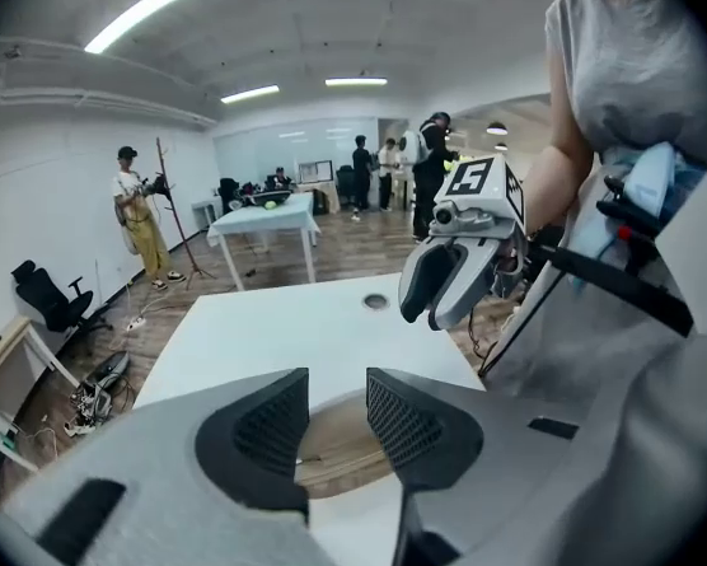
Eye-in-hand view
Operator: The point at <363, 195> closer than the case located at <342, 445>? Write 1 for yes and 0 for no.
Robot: 0
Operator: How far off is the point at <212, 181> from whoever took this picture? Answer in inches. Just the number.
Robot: 163.4
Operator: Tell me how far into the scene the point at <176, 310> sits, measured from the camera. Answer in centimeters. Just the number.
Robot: 161.8
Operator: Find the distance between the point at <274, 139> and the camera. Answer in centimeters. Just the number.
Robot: 408.0
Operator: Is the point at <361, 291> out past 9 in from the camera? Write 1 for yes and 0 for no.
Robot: 1
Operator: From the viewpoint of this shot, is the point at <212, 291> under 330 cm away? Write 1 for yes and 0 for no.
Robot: 1
